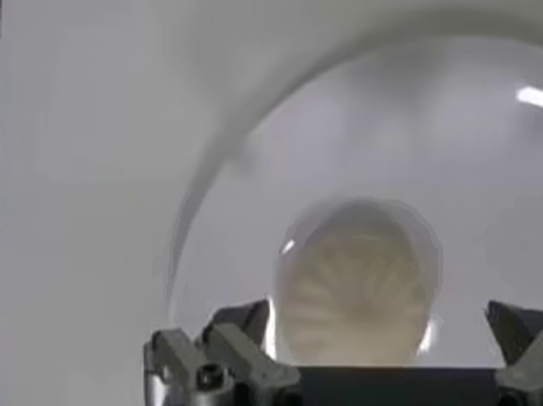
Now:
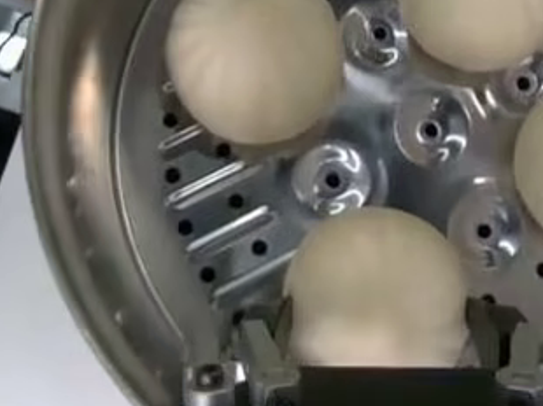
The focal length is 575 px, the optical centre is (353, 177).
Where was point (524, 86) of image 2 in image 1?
out of view
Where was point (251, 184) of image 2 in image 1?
out of view
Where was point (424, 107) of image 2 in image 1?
out of view
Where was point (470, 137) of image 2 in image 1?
out of view
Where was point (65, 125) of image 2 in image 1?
out of view
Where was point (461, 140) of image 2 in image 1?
out of view
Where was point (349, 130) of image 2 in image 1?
out of view
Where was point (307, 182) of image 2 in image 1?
out of view
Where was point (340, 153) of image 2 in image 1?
out of view
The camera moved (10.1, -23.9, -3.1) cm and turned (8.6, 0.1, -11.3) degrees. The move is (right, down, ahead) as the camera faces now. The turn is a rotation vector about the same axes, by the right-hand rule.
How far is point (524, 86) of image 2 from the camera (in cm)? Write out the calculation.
Same point in image 1: out of view, so can't triangulate
Depth ~ 26.8 cm
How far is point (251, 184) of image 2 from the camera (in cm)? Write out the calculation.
Same point in image 1: out of view, so can't triangulate
Depth ~ 25.4 cm
